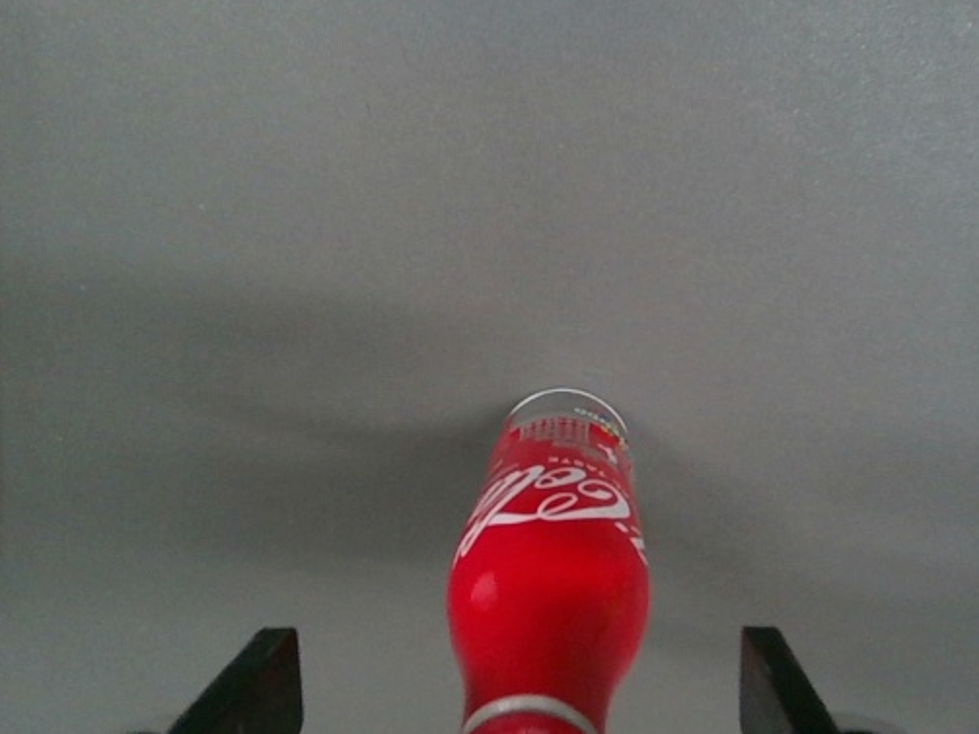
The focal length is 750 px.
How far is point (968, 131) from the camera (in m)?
0.266
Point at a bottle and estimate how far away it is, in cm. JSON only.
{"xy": [547, 587], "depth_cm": 16.2}
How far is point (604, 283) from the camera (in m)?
0.281
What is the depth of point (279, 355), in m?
0.289
